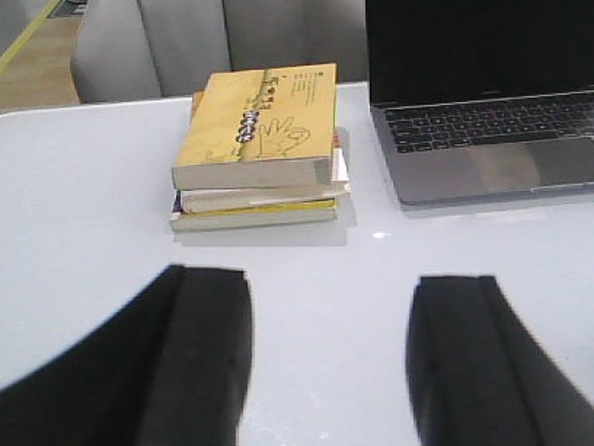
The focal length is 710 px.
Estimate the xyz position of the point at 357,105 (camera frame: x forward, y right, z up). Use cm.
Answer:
(86.2, 7.4, 14.3)

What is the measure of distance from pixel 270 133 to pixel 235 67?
534 millimetres

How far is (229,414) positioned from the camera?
0.295 ft

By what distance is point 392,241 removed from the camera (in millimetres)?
636

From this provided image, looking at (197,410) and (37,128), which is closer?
(197,410)

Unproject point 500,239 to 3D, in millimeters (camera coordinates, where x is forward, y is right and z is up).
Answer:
(625, 179, -15)

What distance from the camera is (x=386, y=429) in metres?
0.475

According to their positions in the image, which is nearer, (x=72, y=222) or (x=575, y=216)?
(x=575, y=216)

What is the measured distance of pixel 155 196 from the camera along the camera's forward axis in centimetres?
72.7

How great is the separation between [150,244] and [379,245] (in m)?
0.207

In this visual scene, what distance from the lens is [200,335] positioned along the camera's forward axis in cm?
9.8

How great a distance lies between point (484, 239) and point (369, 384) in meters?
0.192

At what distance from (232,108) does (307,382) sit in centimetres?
32.7

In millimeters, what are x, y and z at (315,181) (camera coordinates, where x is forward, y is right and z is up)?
(647, 16, 38)

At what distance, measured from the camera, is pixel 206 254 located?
64.2 centimetres

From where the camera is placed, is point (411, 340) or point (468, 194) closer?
point (411, 340)

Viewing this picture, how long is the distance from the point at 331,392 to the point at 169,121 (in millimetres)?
464

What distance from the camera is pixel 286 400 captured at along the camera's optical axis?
1.643ft

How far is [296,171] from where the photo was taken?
64.1 centimetres

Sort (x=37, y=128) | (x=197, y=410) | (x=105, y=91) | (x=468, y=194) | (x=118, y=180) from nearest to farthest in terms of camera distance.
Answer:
(x=197, y=410) → (x=468, y=194) → (x=118, y=180) → (x=37, y=128) → (x=105, y=91)

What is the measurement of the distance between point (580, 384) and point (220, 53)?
83.7cm

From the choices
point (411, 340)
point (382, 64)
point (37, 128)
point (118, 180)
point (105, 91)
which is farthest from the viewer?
point (105, 91)

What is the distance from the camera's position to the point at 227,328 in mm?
100
